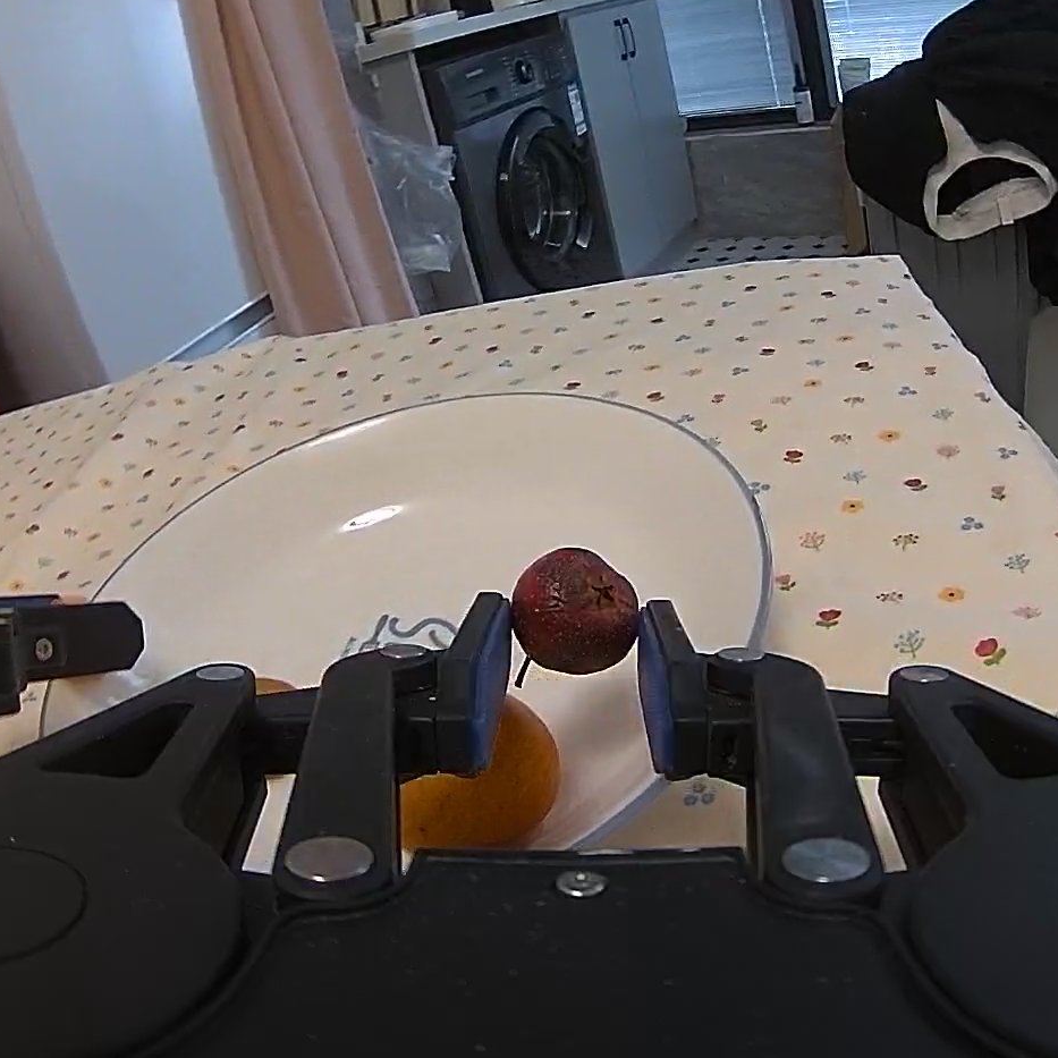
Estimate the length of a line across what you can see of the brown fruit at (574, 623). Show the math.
Real size ≈ 2.1 cm
Opposite edges: (574, 548), (574, 673)
Apparent size = 673 - 548 = 125 px
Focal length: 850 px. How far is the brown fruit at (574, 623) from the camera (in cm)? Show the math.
Distance from the camera = focal length · real size / apparent size = 850 · 2.1 / 125 = 14.3 cm
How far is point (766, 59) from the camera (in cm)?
253.0
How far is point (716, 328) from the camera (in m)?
0.41
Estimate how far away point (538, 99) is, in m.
1.85
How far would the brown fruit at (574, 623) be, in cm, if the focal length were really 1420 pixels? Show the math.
Distance from the camera = focal length · real size / apparent size = 1420 · 2.1 / 125 = 23.9 cm
